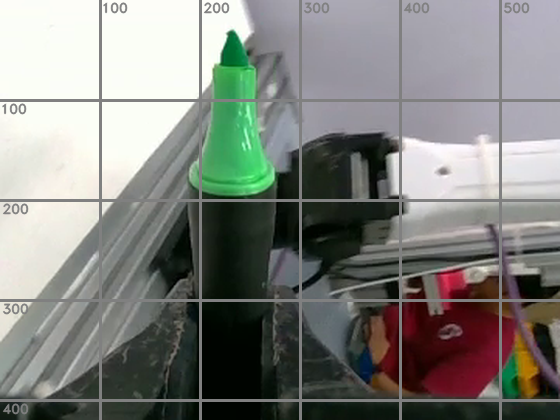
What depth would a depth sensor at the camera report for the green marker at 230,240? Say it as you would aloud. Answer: Eleven centimetres.
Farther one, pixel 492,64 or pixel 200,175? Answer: Pixel 492,64.
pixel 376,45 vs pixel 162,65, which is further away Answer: Pixel 376,45.
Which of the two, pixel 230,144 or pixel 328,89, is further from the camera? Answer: Pixel 328,89.
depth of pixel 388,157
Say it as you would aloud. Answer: Forty-four centimetres.
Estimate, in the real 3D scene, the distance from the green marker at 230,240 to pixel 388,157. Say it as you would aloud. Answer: Thirty-four centimetres.
